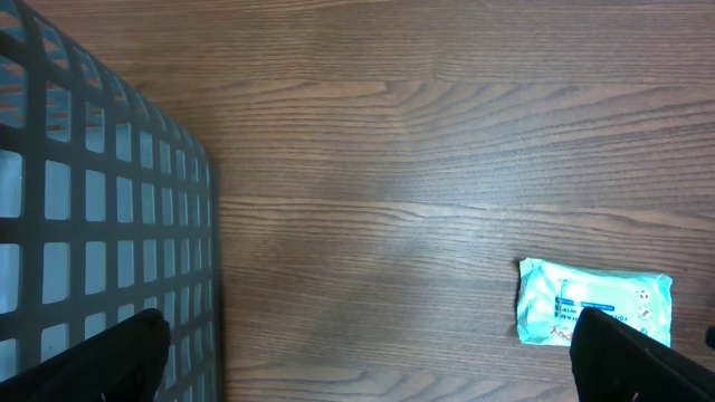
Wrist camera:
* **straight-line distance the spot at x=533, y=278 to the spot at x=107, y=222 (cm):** 32
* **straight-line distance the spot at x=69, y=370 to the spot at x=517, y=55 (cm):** 40
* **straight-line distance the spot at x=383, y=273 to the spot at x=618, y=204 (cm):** 23
